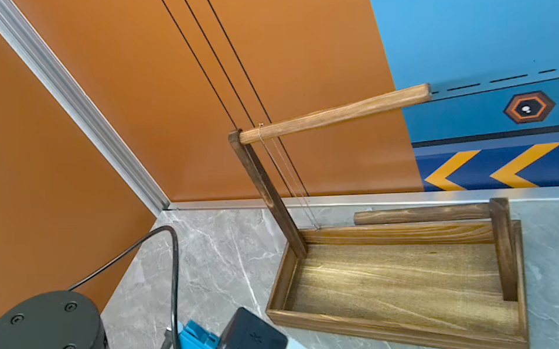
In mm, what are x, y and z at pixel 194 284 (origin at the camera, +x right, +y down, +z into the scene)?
(-170, 201, 740)

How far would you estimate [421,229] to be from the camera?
1.964 ft

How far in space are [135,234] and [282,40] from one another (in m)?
0.592

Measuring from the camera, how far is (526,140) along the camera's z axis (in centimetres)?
59.6

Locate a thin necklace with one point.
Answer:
[286,176]

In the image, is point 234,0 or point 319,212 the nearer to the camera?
point 234,0

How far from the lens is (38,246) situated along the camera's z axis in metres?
0.723

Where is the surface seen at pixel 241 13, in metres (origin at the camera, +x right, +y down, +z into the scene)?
(-0.061, -0.210, 0.583)

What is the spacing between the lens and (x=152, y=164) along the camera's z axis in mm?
921

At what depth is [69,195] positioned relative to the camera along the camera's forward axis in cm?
79.3

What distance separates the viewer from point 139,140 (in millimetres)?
868

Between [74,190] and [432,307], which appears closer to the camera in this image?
[432,307]

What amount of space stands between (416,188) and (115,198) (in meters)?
0.643

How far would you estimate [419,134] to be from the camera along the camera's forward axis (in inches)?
25.14

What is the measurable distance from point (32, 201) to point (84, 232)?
0.135 meters

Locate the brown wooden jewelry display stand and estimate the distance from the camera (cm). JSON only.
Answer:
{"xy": [399, 285], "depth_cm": 58.0}

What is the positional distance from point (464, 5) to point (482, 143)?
19.1 centimetres

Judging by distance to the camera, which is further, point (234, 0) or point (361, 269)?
point (361, 269)

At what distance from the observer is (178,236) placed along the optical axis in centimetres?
86.4
